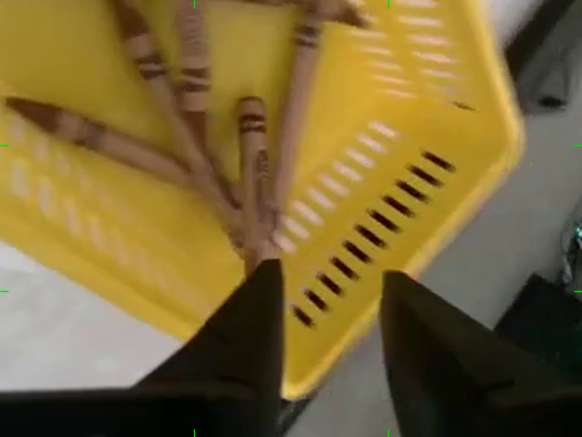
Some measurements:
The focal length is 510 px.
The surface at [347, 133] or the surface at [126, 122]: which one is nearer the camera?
The surface at [126, 122].

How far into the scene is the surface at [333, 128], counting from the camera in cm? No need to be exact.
~20cm.

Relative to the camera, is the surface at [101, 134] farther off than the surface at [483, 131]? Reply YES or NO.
NO.

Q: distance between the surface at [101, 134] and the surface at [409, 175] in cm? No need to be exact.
~10cm.

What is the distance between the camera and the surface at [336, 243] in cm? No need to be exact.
~18cm.

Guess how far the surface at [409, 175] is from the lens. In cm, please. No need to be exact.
~18cm.

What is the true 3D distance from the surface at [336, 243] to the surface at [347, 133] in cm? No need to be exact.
~5cm.

